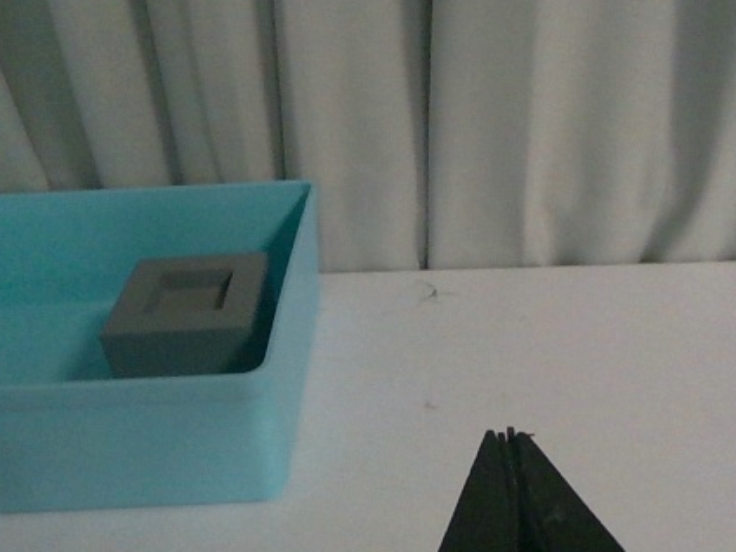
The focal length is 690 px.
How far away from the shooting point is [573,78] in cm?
52.1

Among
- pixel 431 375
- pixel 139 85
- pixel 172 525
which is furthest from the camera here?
pixel 139 85

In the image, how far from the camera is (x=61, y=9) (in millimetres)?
492

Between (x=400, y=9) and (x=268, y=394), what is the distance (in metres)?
0.30

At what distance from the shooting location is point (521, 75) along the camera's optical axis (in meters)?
0.51

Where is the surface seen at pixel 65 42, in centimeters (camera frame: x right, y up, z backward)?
(-21.2, 16.4, -50.5)

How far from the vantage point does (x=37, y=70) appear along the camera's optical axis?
55.2 cm

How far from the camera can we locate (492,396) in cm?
47.8

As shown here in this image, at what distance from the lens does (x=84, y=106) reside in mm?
535

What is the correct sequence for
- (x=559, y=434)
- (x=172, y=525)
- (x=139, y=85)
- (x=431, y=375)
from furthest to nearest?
(x=139, y=85), (x=431, y=375), (x=559, y=434), (x=172, y=525)

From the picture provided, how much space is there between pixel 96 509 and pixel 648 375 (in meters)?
0.38

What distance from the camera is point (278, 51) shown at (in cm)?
51.5

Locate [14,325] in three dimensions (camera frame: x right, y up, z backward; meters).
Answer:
(-0.291, -0.041, -0.592)

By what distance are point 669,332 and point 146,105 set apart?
0.44 meters

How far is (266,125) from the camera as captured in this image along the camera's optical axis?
0.55 meters

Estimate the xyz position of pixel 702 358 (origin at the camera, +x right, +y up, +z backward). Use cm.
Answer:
(24.9, -6.1, -49.6)

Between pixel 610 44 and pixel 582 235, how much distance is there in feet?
0.56

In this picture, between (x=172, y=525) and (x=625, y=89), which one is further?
(x=625, y=89)

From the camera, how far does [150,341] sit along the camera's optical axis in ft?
1.39

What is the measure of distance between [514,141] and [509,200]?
5.5 cm

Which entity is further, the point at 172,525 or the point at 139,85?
the point at 139,85

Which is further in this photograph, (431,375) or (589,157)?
(589,157)

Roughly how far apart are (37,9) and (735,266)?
60.4 centimetres
